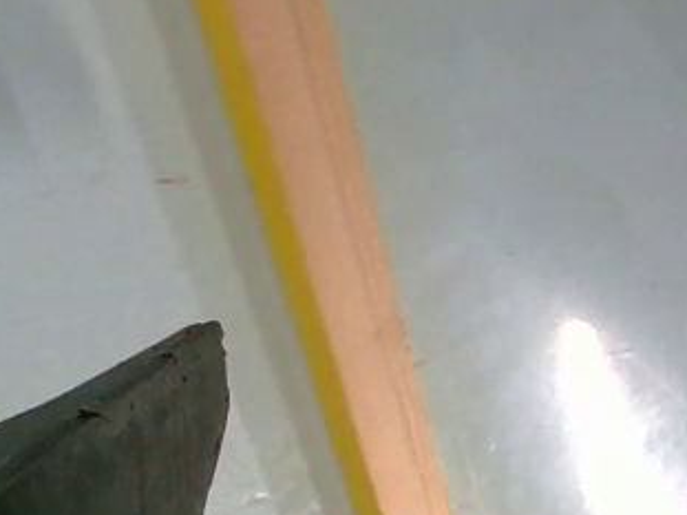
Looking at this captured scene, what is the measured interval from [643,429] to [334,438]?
99 millimetres

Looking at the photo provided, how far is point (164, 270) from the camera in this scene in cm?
18.1

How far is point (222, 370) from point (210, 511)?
0.200ft

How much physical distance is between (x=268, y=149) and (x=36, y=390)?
59 mm

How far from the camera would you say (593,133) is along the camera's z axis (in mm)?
213

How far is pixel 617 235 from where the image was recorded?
229mm

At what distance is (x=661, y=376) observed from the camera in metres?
0.256

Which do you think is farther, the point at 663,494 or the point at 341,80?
the point at 663,494

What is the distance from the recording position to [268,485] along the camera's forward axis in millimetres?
209

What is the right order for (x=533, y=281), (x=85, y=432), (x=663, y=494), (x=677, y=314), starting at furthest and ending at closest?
(x=663, y=494) > (x=677, y=314) > (x=533, y=281) > (x=85, y=432)

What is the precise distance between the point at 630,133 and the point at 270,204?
9.1cm

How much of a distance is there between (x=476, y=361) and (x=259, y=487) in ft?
0.183

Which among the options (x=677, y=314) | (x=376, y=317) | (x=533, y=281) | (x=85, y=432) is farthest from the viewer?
(x=677, y=314)

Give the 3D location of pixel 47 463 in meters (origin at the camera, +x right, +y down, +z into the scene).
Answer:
(-0.028, 0.020, 0.100)

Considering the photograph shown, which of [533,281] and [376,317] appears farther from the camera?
[533,281]

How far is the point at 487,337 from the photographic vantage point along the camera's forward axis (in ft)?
0.726

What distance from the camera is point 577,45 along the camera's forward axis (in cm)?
20.2

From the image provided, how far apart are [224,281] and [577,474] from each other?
121 millimetres

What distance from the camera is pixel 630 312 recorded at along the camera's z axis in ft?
0.788

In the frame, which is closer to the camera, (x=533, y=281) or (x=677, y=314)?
(x=533, y=281)

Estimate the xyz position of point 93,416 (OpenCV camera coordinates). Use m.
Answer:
(-0.027, 0.018, 0.112)

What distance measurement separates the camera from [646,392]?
0.836 ft

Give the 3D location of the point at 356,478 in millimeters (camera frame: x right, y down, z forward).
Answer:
(4, 49, 214)
